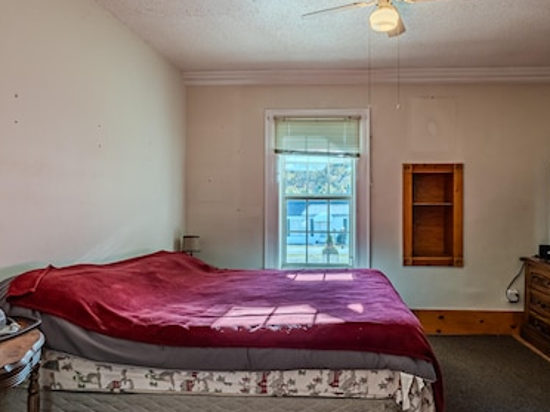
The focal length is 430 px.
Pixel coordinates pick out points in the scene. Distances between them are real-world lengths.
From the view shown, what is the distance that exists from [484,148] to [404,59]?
1.17m

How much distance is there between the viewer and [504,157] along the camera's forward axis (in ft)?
13.2

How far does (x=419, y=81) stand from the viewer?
13.6 feet

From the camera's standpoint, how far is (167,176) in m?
4.05

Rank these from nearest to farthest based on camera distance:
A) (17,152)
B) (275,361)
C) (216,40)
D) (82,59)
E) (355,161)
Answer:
1. (275,361)
2. (17,152)
3. (82,59)
4. (216,40)
5. (355,161)

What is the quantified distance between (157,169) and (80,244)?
4.10 feet

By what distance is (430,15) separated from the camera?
9.59ft

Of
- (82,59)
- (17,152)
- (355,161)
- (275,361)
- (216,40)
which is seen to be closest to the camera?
(275,361)

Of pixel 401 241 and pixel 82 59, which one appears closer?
pixel 82 59

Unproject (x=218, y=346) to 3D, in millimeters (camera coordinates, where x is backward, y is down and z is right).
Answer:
(-1858, 599, -234)

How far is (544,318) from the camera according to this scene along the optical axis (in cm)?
342

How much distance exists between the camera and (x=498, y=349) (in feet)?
11.4

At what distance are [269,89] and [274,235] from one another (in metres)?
1.47

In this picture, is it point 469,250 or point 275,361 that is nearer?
point 275,361

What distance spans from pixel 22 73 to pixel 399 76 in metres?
3.15

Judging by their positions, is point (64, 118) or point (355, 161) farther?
point (355, 161)

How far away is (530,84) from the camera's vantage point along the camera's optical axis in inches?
157

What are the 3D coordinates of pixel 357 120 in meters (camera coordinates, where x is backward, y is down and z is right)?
(-4.25, -0.85, 0.83)

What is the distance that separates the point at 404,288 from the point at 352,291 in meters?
1.78

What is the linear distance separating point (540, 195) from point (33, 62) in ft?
13.7

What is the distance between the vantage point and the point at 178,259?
11.3 ft

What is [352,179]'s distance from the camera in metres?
4.26

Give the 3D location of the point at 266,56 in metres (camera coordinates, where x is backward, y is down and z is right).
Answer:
(-3.93, -1.34, -0.05)
